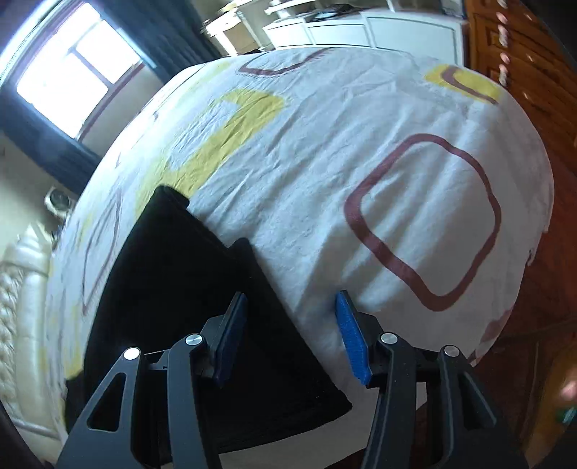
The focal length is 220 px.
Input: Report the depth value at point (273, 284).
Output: ~4.4in
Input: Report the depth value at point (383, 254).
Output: ~3.8in
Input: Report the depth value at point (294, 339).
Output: ~3.9in
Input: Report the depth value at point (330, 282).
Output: ~4.0in
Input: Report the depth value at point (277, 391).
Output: ~3.7in
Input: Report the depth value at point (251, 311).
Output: ~4.4in
